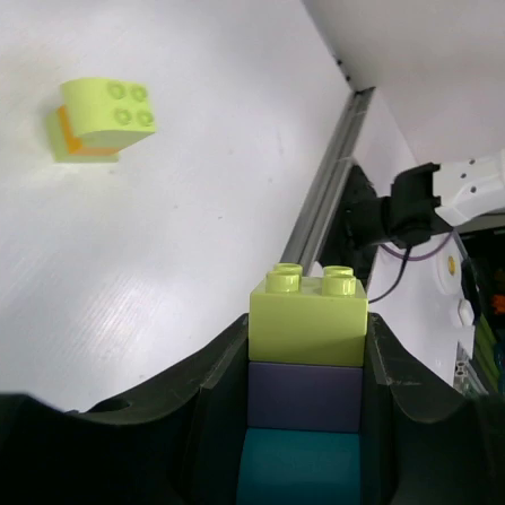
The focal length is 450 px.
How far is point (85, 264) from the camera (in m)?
0.32
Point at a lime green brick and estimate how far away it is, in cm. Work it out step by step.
Location: (306, 319)
Opposite edges: (250, 312), (366, 317)
Size in pixels = √((366 - 250)² + (317 - 312)²) = 116 px
Actual size ≈ 3.1 cm
Depth = focal length · actual size / size in pixels = 450 · 3.1 / 116 = 12.0 cm
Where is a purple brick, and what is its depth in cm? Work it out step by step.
Location: (308, 398)
Opposite edges: (302, 430), (306, 364)
Size in pixels = √((306 - 302)² + (430 - 364)²) = 66 px
Actual size ≈ 1.8 cm
Depth = focal length · actual size / size in pixels = 450 · 1.8 / 66 = 12.3 cm
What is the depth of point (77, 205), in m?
0.32
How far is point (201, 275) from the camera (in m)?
0.41
